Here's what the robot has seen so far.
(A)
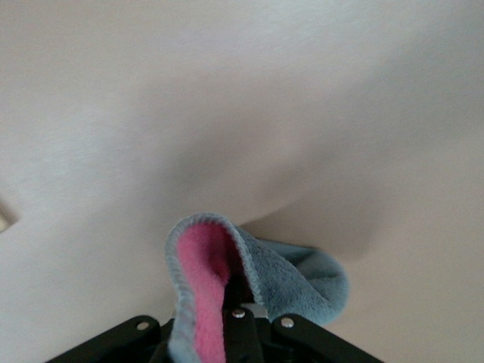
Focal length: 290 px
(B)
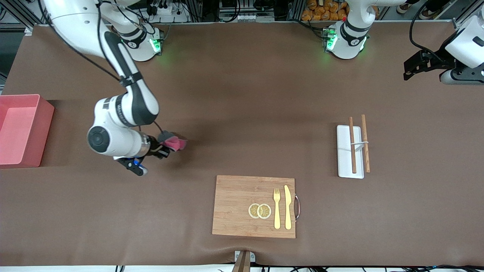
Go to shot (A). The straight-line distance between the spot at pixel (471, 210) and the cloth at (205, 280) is 24.2cm.
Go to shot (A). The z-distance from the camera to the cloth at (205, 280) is 12.2cm.
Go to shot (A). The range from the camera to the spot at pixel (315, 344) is 9.6cm.
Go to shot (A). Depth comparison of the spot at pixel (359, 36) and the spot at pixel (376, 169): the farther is the spot at pixel (376, 169).
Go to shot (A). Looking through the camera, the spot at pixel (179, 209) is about 25.4cm away.
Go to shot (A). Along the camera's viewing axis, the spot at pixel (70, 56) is 20.9cm out.
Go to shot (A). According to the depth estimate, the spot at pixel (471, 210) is 24.4cm from the camera.
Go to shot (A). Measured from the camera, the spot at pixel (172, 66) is 20.9cm away.
